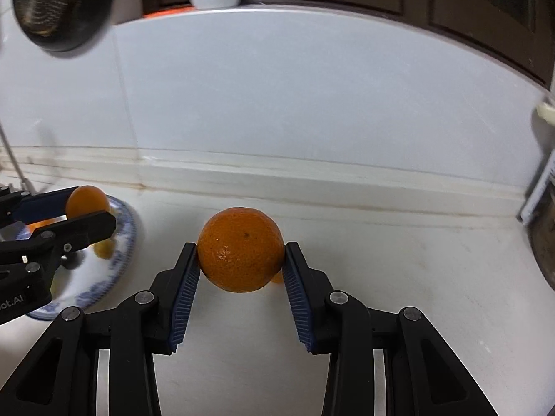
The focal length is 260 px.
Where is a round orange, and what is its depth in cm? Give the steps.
Location: (240, 243)
Edge pixels: (197, 250), (284, 250)
Size in pixels = 284 - 197 = 87 px
Actual size ≈ 3.7 cm
Distance from the camera = focal length * actual size / size in pixels = 260 * 3.7 / 87 = 11.1 cm
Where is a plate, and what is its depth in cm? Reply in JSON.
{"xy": [80, 287], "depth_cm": 22.9}
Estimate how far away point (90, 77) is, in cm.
29.5
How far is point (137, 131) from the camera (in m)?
0.340
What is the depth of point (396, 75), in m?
0.230
